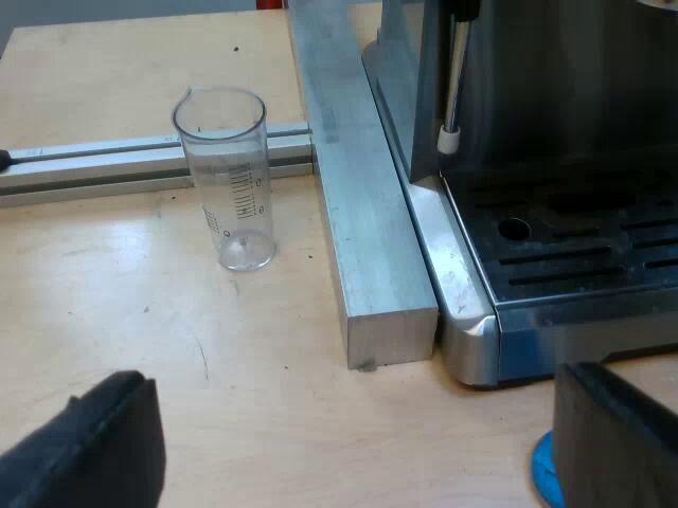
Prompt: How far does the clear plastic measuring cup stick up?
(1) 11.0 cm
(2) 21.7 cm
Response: 1

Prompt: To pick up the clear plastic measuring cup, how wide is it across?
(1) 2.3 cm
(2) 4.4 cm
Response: 2

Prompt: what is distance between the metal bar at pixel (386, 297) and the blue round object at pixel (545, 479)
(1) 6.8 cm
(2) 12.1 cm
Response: 2

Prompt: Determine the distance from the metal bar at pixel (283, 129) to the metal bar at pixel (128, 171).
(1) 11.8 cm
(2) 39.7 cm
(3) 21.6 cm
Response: 1

